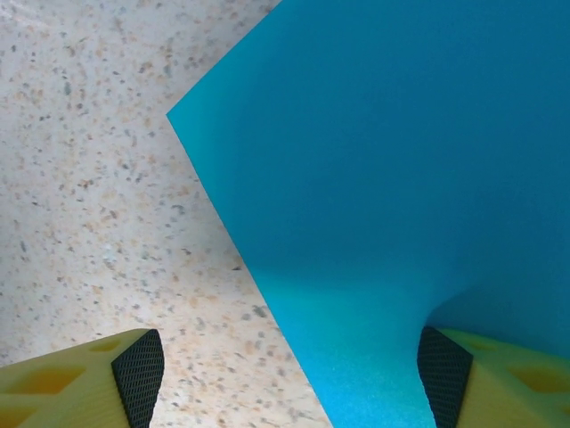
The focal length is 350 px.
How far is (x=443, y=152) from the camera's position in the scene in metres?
0.09

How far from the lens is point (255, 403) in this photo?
12.3 cm

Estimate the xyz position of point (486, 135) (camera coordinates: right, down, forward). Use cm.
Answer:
(4.7, -1.9, 8.0)

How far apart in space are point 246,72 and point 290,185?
36 millimetres

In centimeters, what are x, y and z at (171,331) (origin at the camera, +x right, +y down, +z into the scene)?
(-4.5, 4.4, 13.6)

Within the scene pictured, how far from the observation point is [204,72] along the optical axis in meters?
0.11

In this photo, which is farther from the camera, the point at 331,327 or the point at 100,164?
the point at 100,164

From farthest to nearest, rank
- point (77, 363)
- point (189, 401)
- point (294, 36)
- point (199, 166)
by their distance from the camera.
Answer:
point (189, 401)
point (199, 166)
point (294, 36)
point (77, 363)

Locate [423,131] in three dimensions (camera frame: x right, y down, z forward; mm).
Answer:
(34, -21, 86)

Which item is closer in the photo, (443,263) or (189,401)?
(443,263)

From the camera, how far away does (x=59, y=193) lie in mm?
153

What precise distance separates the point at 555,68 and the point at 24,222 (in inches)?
8.34

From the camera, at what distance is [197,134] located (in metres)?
0.11

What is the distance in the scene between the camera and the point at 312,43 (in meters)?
0.09

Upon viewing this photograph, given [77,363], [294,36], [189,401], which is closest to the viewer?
[77,363]

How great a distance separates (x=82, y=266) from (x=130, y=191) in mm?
49

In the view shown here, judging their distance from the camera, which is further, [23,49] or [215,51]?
[23,49]

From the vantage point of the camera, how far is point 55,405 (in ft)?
0.18

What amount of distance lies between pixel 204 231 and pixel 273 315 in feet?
0.12

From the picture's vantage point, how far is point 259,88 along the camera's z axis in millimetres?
102

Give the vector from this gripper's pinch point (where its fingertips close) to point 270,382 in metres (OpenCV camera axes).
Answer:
(-0.007, 0.022, 0.026)

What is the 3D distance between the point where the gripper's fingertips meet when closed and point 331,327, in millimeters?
17

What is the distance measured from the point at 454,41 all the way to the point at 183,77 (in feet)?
0.27

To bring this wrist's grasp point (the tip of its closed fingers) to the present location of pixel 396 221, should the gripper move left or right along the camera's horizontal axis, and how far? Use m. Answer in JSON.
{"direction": "right", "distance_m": 0.028}

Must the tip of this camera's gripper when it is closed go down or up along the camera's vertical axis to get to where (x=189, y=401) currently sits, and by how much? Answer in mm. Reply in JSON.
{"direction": "down", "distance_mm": 39}

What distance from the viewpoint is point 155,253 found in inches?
5.25
